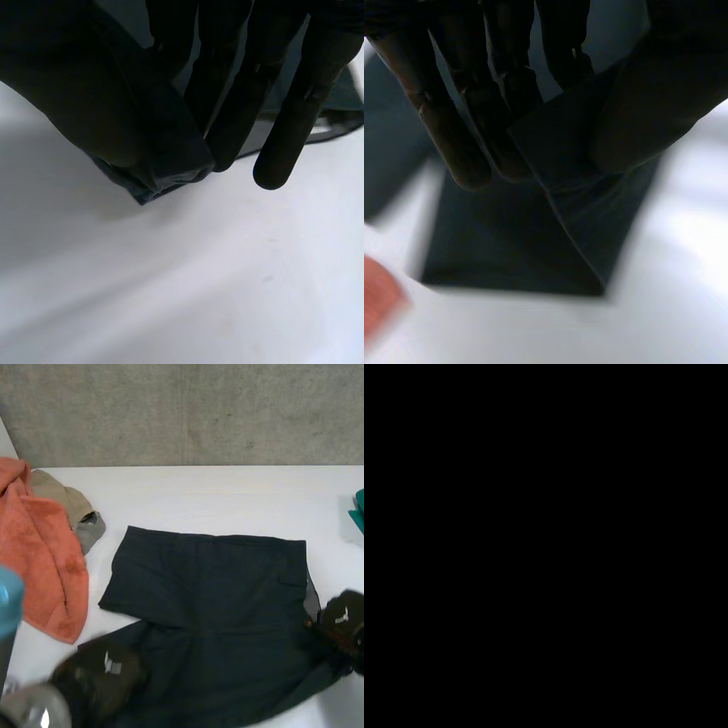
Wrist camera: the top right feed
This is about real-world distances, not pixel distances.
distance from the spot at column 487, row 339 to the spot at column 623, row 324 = 0.121 m
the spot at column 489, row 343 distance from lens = 0.265 m
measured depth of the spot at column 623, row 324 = 0.247 m
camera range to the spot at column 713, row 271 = 0.241 m
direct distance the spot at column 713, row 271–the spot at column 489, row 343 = 0.204 m
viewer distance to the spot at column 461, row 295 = 0.288 m
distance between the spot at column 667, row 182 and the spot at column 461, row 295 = 0.225 m
